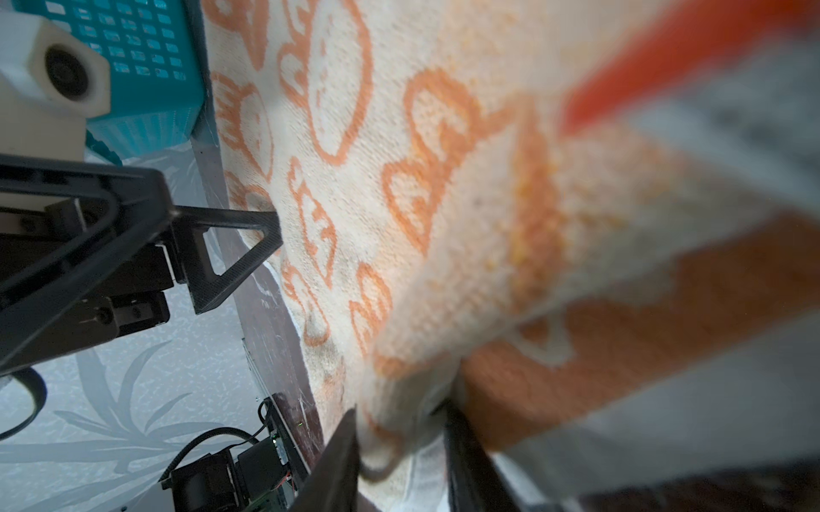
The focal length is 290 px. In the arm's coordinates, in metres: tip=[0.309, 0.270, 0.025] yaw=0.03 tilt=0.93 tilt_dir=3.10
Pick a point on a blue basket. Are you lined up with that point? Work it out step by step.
Blue basket: at (135, 33)
Spot straight below the gripper: (414, 409)
Error right in the picture ≈ -0.315 m
Error up in the picture ≈ 0.151 m
Picture right, in the arm's axes = (cos(yaw), sin(yaw)) = (cos(0.03), sin(0.03)) = (1.000, 0.030)
Picture up, in the arm's axes = (-sin(yaw), cos(yaw)) = (-0.030, 1.000)
Move = error right × picture right + error up × picture up = -0.315 × (1.000, 0.030) + 0.151 × (-0.030, 1.000) = (-0.320, 0.142) m
Target = tip + move = (0.309, 0.270) + (-0.320, 0.142) = (-0.011, 0.412) m
Length of the move = √((-0.320)² + 0.142²) = 0.350 m
Lined up (within 0.02 m)? 0.350 ≥ 0.02, so no
